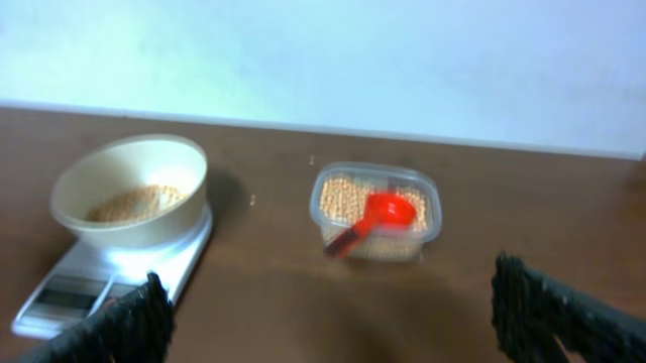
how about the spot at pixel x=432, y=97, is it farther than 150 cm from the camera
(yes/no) no
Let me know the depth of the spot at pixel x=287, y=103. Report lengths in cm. approx. 64.7 cm
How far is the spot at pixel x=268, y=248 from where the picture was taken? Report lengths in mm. approx. 435 mm
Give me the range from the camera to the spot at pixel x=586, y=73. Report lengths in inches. approx. 21.7 in
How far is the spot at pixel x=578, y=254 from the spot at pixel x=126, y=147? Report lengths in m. approx. 0.628 m
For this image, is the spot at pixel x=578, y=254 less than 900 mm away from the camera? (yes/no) yes
